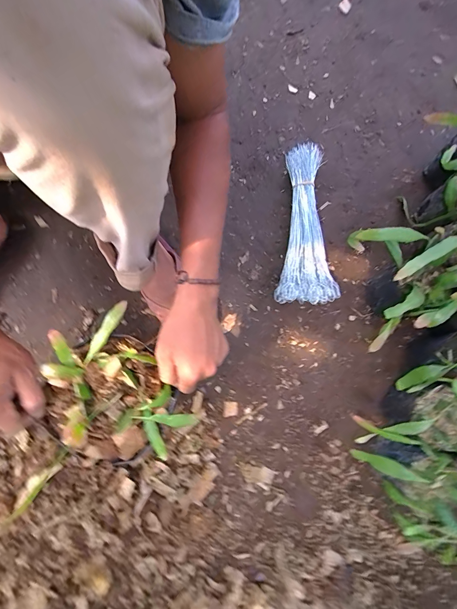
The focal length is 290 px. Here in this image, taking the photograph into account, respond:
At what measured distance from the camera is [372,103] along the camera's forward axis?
60.1 centimetres

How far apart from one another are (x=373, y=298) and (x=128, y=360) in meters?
0.442

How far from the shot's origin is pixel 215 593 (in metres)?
0.456

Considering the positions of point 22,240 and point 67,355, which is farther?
point 22,240

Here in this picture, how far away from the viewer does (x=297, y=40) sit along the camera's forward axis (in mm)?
629

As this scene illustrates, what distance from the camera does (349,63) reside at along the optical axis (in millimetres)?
620

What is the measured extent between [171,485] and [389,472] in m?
0.331

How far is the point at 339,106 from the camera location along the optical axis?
2.005 ft

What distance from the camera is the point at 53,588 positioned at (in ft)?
1.185

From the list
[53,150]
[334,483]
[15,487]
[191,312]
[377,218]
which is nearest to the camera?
[53,150]

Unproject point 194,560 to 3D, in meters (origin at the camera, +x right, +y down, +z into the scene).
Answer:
(-0.054, 0.404, 0.465)

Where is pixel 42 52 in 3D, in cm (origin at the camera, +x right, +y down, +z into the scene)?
(-6.8, -9.2, 10.8)

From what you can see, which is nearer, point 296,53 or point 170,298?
point 170,298

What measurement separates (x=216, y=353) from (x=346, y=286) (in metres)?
0.343

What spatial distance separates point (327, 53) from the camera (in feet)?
2.040

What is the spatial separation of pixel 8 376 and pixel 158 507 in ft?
0.988

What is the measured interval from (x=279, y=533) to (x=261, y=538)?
0.110ft

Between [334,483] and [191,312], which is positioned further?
[334,483]

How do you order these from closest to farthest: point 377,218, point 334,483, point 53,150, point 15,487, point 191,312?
point 53,150 < point 191,312 < point 15,487 < point 334,483 < point 377,218

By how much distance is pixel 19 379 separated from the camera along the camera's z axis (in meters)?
0.329

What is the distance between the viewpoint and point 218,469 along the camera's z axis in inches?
19.95

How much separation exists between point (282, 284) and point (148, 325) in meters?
0.252

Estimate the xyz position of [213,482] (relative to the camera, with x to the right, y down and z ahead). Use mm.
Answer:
(-26, 298, 492)
